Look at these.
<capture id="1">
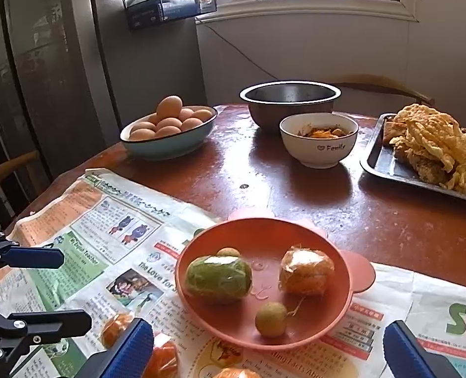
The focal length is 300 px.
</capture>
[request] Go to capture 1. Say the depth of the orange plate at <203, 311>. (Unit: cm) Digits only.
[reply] 22.6
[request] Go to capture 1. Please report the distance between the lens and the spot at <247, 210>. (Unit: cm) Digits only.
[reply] 36.3
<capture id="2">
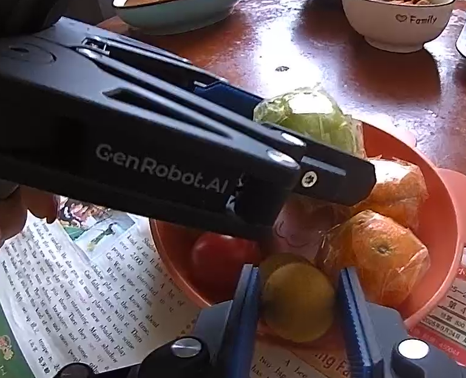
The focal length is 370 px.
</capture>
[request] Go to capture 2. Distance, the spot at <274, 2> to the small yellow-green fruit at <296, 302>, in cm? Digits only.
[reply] 46.2
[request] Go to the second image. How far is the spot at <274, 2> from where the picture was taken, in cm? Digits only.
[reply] 46.8
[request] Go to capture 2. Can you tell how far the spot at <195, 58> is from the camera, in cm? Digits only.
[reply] 36.6
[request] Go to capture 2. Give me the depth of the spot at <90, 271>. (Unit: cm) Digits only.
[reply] 19.1
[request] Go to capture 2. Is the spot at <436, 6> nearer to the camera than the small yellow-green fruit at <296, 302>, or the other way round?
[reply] small yellow-green fruit at <296, 302>
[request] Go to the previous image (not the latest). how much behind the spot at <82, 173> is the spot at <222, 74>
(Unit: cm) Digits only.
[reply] 75.8
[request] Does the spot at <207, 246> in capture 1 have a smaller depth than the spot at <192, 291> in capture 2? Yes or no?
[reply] No
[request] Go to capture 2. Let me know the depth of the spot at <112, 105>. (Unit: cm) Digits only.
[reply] 6.3
